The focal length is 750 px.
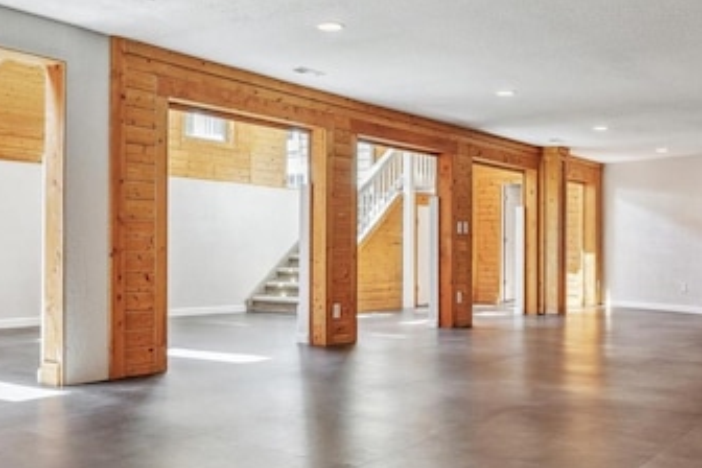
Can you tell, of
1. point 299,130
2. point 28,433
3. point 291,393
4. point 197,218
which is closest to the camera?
point 28,433

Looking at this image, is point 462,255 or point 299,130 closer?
point 299,130

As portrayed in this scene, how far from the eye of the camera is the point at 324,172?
25.6 feet

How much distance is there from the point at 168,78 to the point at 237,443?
3494 millimetres

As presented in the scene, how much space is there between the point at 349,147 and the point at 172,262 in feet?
13.6

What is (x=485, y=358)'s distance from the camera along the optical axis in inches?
271

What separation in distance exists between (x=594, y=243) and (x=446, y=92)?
21.9 feet

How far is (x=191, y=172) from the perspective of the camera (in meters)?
11.7

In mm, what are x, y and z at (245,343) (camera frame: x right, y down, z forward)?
(-1120, 1176, 7991)

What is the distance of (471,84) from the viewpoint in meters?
7.28

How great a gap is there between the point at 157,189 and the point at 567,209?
827 centimetres

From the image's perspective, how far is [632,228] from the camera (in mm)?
12927

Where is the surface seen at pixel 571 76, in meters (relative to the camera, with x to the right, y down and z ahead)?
(2.02, -1.44, 6.82)

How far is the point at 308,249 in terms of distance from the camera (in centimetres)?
789

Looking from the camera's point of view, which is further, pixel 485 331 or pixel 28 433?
pixel 485 331

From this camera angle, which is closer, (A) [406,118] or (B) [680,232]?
(A) [406,118]

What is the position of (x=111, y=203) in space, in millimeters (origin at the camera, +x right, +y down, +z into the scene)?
(-1816, -226, 5760)

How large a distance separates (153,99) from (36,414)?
2.70 metres

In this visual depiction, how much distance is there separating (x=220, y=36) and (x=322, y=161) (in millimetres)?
2274

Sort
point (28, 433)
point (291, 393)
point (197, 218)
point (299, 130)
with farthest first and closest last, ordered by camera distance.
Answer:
1. point (197, 218)
2. point (299, 130)
3. point (291, 393)
4. point (28, 433)

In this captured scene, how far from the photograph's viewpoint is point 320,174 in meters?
7.80

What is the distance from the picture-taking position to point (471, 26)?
17.6 ft

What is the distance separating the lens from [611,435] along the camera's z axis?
3945 mm
